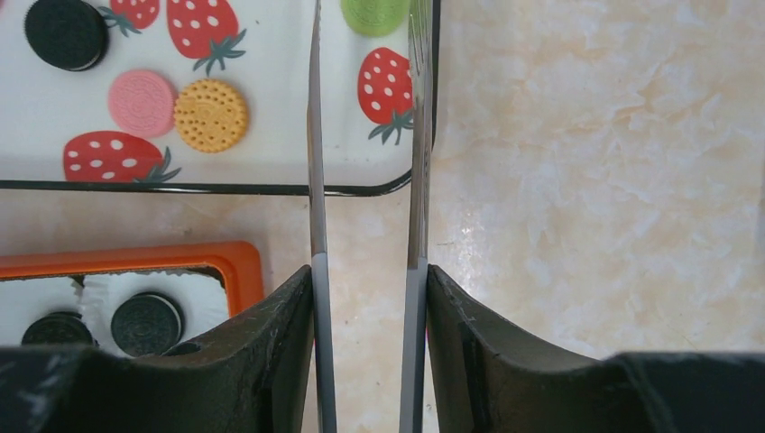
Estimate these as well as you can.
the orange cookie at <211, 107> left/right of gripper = Left
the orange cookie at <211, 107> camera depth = 25.9 centimetres
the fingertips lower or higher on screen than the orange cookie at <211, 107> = Lower
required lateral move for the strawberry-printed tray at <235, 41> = Left
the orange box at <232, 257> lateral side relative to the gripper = Left
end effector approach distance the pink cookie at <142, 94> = 15.4 centimetres
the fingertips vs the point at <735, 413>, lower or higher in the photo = Higher
